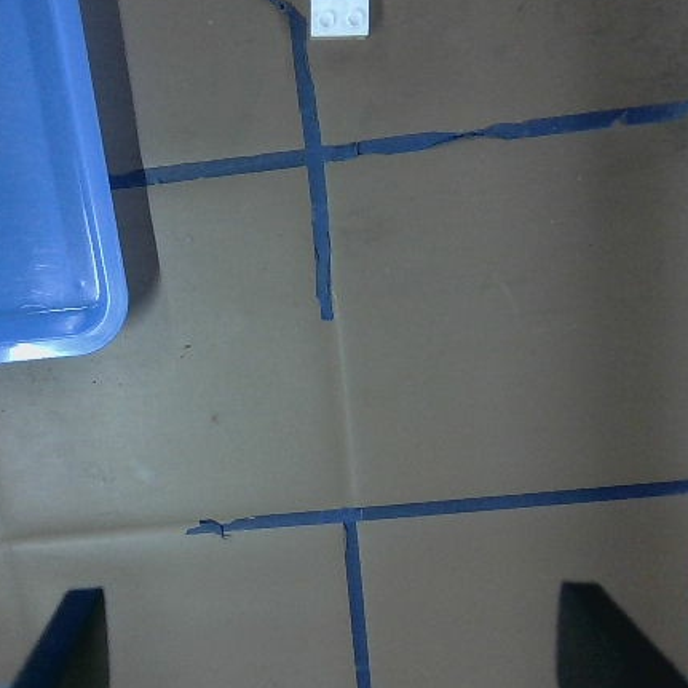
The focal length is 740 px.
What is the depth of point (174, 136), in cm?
44.5
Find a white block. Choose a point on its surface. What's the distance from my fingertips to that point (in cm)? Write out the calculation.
Where the fingertips would meet: pixel (329, 606), depth ≈ 16.0 cm
White block: pixel (339, 7), depth ≈ 40.5 cm
Ahead = object depth - fingertip depth = 40.5 - 16.0 = 24.5 cm
Right of the fingertips ≈ 2.2 cm
Down from the fingertips ≈ -23.6 cm
Distance = √(ahead² + right² + down²) = √(24.5² + 2.2² + (-23.6)²) = 34.1 cm
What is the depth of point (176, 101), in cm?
44.0
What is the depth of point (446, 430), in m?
0.485
